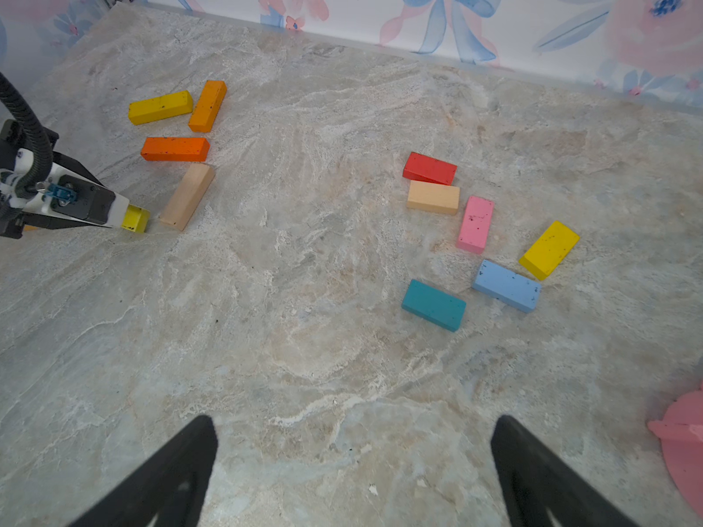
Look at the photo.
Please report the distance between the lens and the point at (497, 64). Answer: Roughly 46.3 cm
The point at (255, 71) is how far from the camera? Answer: Roughly 48.3 cm
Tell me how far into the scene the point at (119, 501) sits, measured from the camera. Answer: Roughly 6.4 cm
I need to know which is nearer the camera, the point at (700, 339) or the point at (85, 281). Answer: The point at (700, 339)
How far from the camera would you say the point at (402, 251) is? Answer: Roughly 34.3 cm
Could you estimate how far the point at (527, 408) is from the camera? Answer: Roughly 27.4 cm
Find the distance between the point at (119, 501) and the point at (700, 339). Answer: Roughly 45.0 cm
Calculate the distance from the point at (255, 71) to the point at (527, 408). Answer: Roughly 56.7 cm
